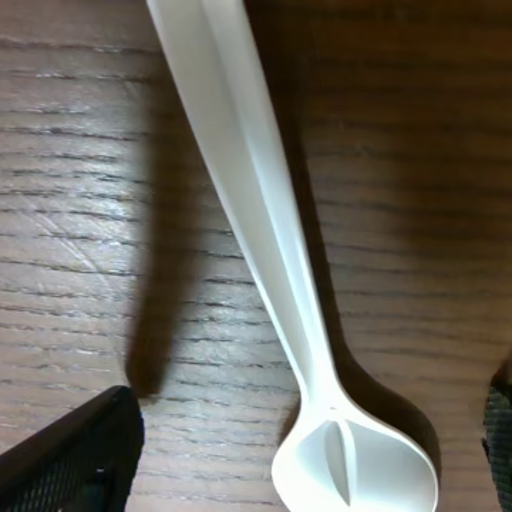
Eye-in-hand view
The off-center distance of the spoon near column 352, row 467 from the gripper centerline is 1 centimetre to the right.
